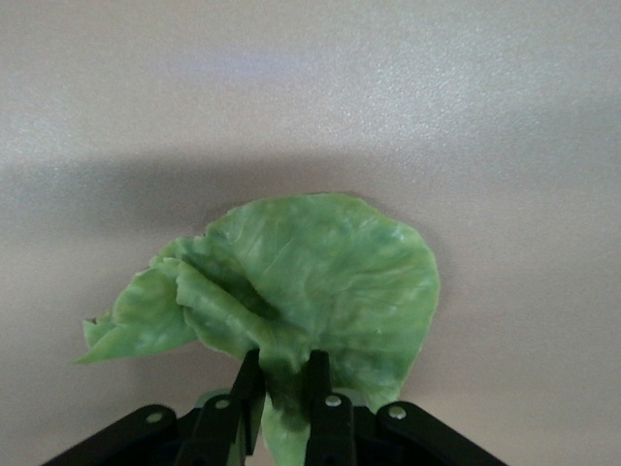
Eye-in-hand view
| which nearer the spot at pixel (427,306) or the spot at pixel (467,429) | The spot at pixel (427,306) |
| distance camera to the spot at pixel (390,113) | 0.13 meters |
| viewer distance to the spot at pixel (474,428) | 0.16 meters |
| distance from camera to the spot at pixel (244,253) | 0.13 meters |
